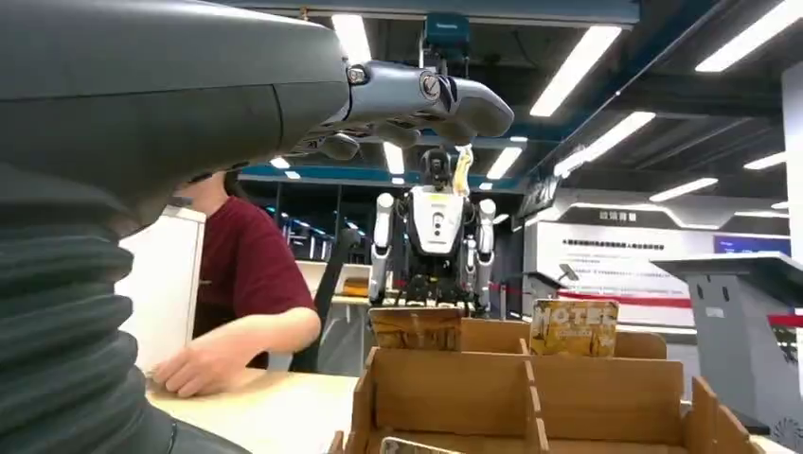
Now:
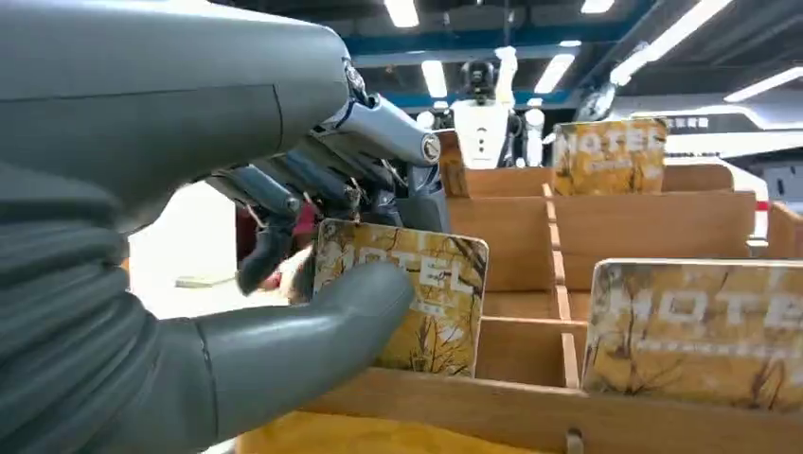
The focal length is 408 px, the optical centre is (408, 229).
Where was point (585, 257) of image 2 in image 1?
[558, 407]
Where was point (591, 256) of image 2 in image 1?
[563, 407]
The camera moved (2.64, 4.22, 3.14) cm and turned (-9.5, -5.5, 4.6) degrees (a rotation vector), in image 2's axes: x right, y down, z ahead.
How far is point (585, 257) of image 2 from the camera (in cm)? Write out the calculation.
Match in image 1: (558, 407)
Lens distortion: small
Corrected for the turn = (558, 407) rotated by (9.5, 5.5, -4.6) degrees = (606, 323)
Disparity in y = 323 - 257 = 66 px
Pixels from centre = 323 - 229 = 94 px
Depth = (focal length * move down - pixels from centre * move ahead) / disparity = (408 * 4.22 - 94 * 3.14) / 66 = (1721.76 - 295.16) / 66 = 1426.6 / 66 = 21.6 cm
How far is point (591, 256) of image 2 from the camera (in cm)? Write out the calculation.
Match in image 1: (563, 407)
Lens distortion: small
Corrected for the turn = (563, 407) rotated by (9.5, 5.5, -4.6) degrees = (611, 323)
Disparity in y = 323 - 256 = 67 px
Pixels from centre = 323 - 229 = 94 px
Depth = (focal length * move down - pixels from centre * move ahead) / disparity = (408 * 4.22 - 94 * 3.14) / 67 = (1721.76 - 295.16) / 67 = 1426.6 / 67 = 21.3 cm
